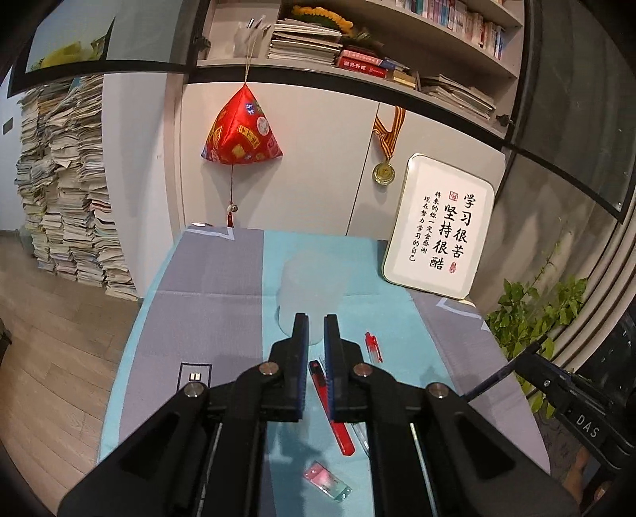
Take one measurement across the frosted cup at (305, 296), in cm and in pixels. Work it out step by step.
Actual size ~ 6.9 cm
Edge pixels: (280, 289), (338, 305)
Apparent size = sqrt((338 - 280)**2 + (305 - 289)**2) = 60 px
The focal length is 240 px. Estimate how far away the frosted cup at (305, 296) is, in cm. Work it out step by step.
Distance = focal length * actual size / apparent size = 240 * 6.9 / 60 = 27.6 cm
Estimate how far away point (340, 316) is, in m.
0.349
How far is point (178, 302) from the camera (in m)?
0.305
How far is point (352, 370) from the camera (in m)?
0.078
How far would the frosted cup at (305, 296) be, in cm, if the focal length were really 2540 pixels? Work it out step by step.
Distance = focal length * actual size / apparent size = 2540 * 6.9 / 60 = 292.1 cm
